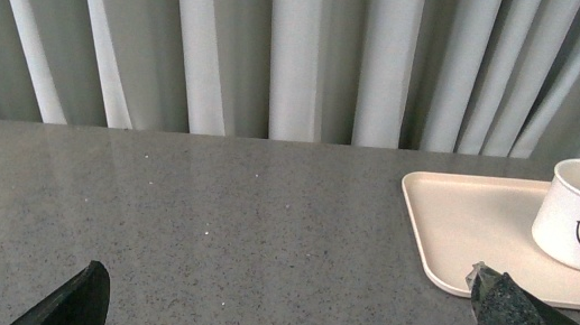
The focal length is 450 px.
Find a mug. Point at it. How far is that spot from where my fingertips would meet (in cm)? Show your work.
Where the fingertips would meet: at (285, 279), depth ≈ 10.2 cm
Mug: at (569, 225), depth ≈ 42.0 cm
Forward = object depth - fingertip depth = 42.0 - 10.2 = 31.8 cm
Right of the fingertips ≈ 29.7 cm
Down from the fingertips ≈ 1.7 cm
Total distance = √(forward² + right² + down²) = √(31.8² + 29.7² + 1.7²) = 43.5 cm
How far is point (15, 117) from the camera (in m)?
0.781
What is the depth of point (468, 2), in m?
0.551
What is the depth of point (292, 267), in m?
0.447
